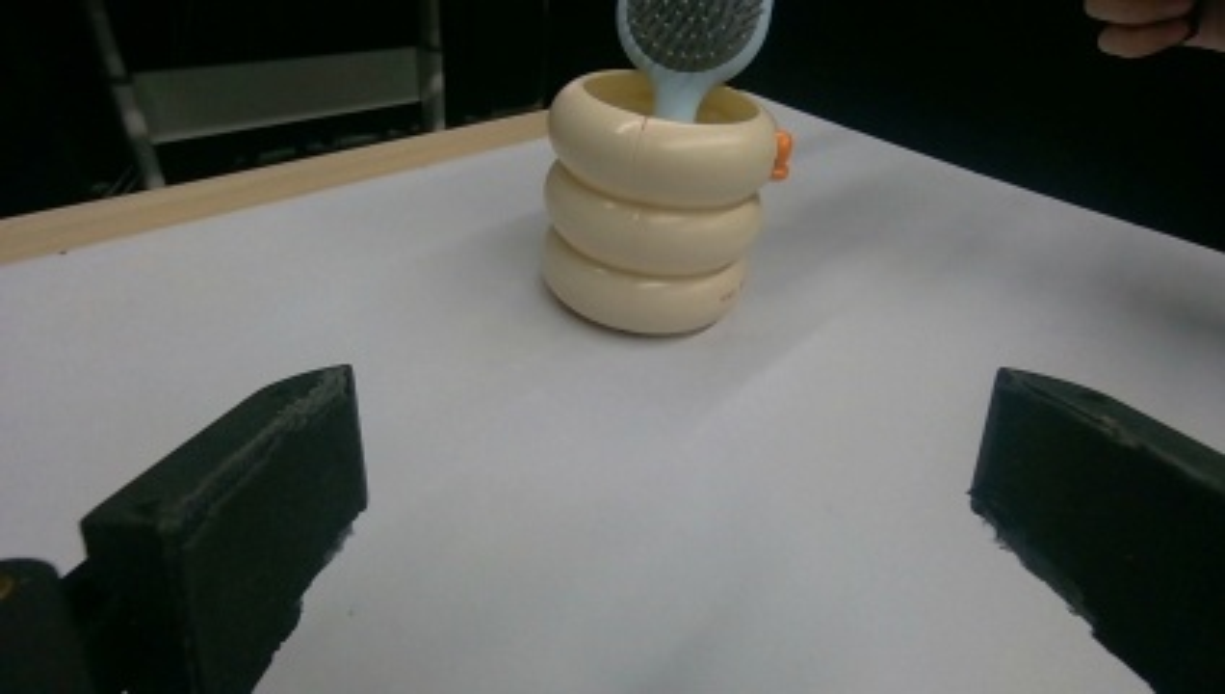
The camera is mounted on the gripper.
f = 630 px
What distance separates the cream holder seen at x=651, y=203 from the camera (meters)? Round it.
0.26
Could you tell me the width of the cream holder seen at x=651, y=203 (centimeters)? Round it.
10
